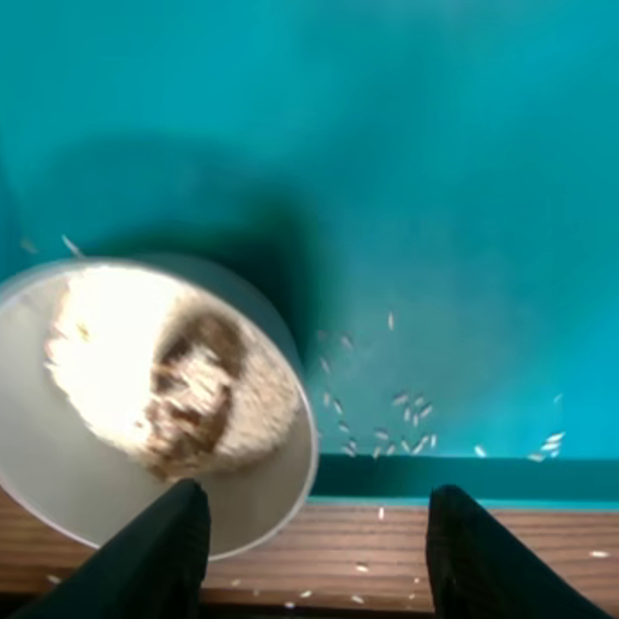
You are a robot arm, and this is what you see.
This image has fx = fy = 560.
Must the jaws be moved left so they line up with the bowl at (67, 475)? Yes.
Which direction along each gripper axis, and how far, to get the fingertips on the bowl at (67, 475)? Left: 9.9 centimetres / down: 8.3 centimetres / forward: 9.7 centimetres.
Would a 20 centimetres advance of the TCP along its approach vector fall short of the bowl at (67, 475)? No.
